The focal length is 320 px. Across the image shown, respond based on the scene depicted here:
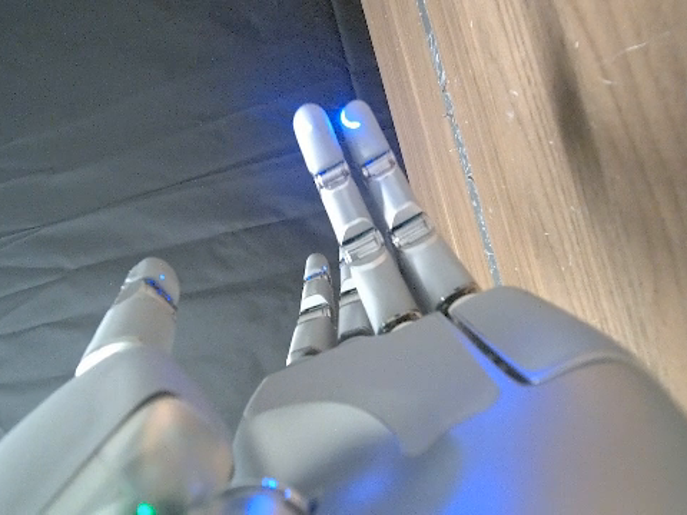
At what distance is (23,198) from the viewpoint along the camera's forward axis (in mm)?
572

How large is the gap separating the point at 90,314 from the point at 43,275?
10.9 centimetres

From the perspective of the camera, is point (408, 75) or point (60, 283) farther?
point (60, 283)

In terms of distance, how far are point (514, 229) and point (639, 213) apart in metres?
0.104

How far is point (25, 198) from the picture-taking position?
0.572 meters

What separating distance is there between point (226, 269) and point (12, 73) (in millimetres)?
521

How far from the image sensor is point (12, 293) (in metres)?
0.559

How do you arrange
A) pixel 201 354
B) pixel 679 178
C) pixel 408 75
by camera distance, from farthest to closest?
pixel 201 354, pixel 408 75, pixel 679 178

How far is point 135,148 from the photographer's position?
0.571 m

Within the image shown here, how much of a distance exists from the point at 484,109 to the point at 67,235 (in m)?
0.678

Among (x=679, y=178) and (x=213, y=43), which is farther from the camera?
(x=213, y=43)

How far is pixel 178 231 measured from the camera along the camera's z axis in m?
0.558

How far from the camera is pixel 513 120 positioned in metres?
0.204

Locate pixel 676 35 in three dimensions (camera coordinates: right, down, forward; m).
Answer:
(0.105, -0.065, 0.104)

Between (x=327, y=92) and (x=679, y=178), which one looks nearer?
(x=679, y=178)

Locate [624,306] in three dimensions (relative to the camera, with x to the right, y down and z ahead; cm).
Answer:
(13.2, 2.1, 15.1)

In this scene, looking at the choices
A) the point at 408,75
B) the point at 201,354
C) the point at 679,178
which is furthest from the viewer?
the point at 201,354

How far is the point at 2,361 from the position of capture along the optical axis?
1.800 ft

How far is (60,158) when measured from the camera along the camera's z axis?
574 mm

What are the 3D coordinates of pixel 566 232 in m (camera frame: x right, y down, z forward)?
(0.124, -0.013, 0.180)

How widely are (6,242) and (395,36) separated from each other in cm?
72.3

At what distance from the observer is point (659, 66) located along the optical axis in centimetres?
11.1

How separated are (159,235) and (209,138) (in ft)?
0.591
